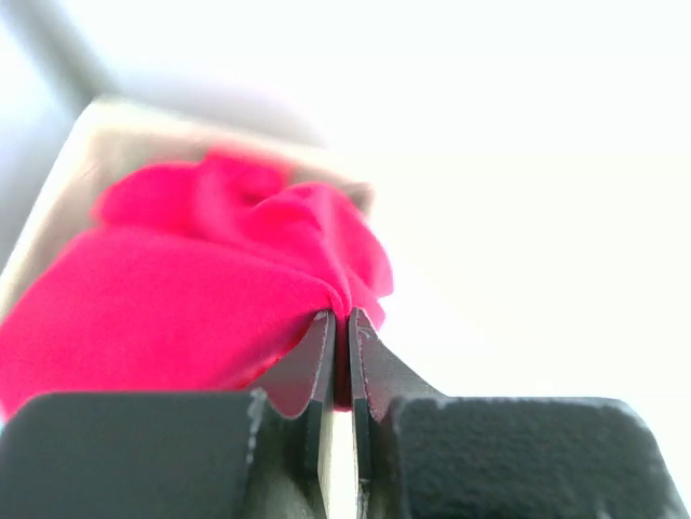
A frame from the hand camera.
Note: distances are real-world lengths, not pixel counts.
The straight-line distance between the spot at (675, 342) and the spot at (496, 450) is 66.1 centimeters.
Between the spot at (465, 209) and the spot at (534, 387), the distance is 23.0 centimeters.
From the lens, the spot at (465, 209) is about 53.3 centimeters away.
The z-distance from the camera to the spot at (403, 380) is 8.3 centimeters.
